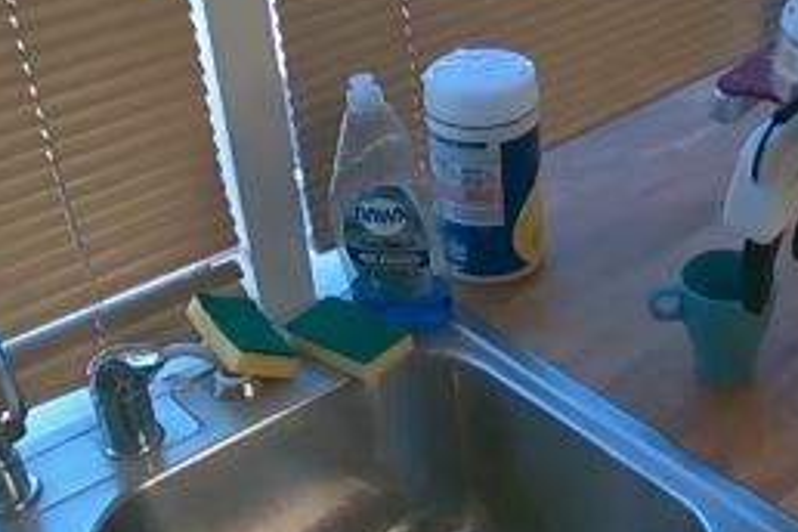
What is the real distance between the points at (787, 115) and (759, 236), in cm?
8.5
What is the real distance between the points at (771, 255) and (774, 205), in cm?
7.7
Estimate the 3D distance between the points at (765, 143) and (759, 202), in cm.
4.3
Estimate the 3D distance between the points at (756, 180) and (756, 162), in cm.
1.8
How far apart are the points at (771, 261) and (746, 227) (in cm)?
7.3
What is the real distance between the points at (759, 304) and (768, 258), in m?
0.05
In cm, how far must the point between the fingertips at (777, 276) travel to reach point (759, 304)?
5.0
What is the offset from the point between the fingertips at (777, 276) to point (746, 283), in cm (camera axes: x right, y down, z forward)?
-3.1, 0.2, -4.7
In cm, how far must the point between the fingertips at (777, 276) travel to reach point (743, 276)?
5.9
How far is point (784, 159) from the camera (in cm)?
82.1
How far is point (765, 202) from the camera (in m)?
0.83
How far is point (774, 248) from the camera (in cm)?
90.6
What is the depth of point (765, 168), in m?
0.83
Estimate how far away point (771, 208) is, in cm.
83.7
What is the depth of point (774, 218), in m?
0.85
